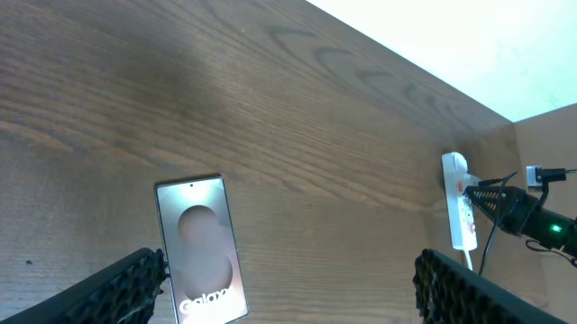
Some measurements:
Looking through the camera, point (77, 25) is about 311 mm away.
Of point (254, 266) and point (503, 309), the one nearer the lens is point (503, 309).
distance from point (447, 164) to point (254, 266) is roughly 495 mm
